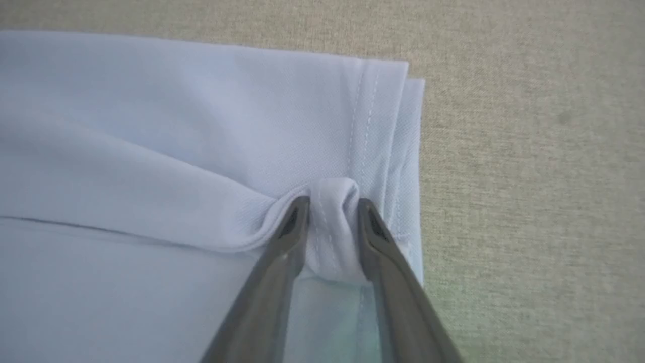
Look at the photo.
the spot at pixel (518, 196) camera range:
102 millimeters.
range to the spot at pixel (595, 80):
117 millimeters.
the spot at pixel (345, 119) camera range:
104 millimeters.
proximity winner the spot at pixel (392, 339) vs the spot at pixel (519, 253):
The spot at pixel (392, 339).
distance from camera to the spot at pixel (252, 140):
106 millimeters.
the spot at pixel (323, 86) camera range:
107 millimeters.
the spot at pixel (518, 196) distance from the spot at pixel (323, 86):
94 millimeters.
